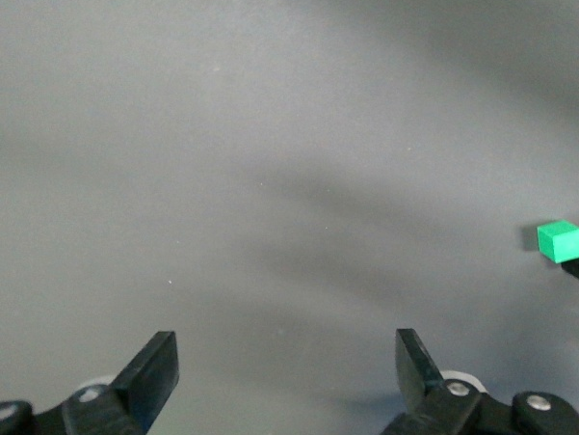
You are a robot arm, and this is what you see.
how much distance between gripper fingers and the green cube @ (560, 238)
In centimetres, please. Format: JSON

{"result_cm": 41.2}

